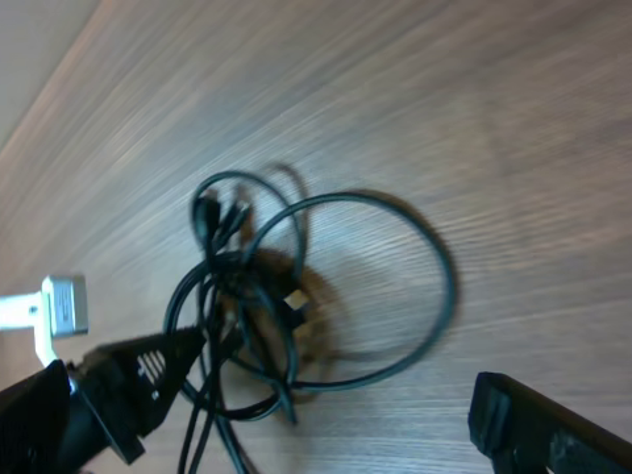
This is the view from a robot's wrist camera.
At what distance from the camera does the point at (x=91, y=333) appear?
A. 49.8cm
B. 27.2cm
A
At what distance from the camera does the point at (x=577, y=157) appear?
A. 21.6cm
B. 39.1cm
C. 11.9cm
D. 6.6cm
A
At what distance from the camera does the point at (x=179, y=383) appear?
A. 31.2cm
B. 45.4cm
A
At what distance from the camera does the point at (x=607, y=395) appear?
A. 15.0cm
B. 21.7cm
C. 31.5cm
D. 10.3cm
B
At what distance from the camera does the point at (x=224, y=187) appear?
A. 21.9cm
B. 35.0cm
B
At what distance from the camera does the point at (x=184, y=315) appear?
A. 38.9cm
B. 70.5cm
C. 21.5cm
A
